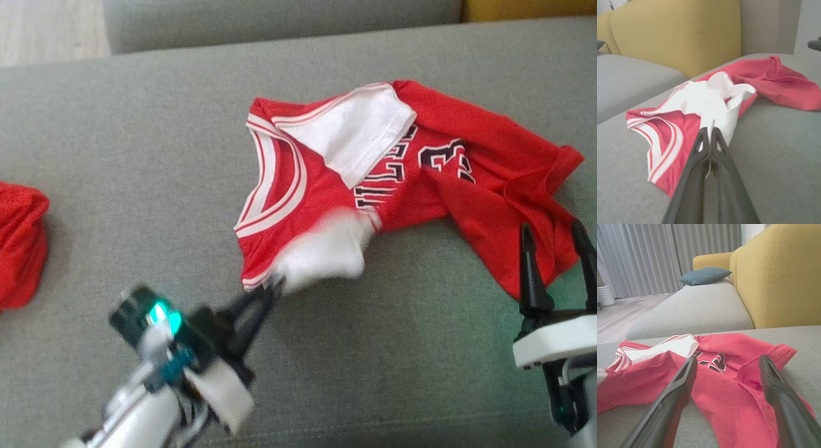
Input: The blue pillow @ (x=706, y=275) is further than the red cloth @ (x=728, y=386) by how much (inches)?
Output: 57.8
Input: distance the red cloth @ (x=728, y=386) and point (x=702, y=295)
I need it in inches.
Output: 35.6
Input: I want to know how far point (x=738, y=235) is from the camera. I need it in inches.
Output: 126.6
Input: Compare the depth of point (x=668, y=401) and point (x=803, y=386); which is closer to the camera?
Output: point (x=668, y=401)
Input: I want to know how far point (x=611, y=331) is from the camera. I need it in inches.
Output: 69.4
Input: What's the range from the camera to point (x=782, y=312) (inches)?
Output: 20.4
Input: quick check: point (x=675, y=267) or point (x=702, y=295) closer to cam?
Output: point (x=702, y=295)
